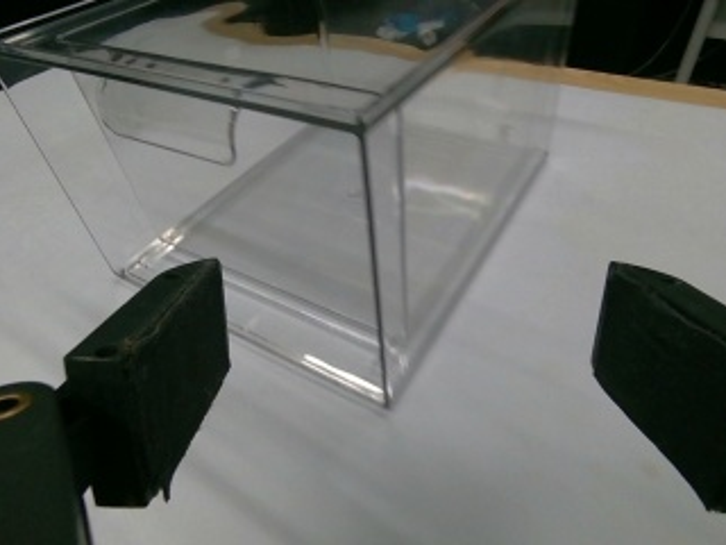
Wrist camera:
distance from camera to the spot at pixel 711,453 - 2.8 inches
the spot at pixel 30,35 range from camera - 6.8 inches
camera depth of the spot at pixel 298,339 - 8.2 inches
